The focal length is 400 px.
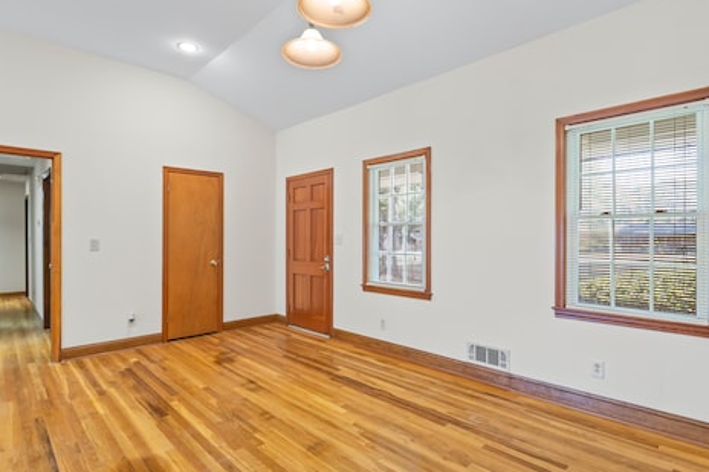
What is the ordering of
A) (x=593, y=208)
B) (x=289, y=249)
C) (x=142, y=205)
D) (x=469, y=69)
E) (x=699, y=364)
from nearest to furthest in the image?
(x=699, y=364)
(x=593, y=208)
(x=469, y=69)
(x=142, y=205)
(x=289, y=249)

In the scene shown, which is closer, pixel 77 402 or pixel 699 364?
pixel 699 364

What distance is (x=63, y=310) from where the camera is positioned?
4.25 meters

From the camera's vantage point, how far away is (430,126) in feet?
13.0

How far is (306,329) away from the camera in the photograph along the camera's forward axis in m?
5.44

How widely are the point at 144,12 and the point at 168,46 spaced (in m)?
0.62

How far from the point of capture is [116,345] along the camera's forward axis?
4571mm

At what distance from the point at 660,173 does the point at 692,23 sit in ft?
3.09

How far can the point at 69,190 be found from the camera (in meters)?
4.32

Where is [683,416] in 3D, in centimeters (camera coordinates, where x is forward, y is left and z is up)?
(249, -209, -114)

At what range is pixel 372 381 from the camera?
359 cm

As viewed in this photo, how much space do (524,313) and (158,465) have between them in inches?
109

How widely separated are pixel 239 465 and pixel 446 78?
3.55 meters

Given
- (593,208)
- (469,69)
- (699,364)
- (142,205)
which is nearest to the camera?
(699,364)

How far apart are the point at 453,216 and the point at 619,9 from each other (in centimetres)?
196

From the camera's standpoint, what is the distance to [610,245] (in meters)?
2.86

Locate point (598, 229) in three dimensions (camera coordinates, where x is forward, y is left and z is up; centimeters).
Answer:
(292, -181, 5)

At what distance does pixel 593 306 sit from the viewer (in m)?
2.92

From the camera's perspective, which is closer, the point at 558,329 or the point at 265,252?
the point at 558,329

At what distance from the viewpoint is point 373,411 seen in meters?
2.98

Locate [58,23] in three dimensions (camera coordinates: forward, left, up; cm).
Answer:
(379, 275, 198)

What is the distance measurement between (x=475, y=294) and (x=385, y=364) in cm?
119
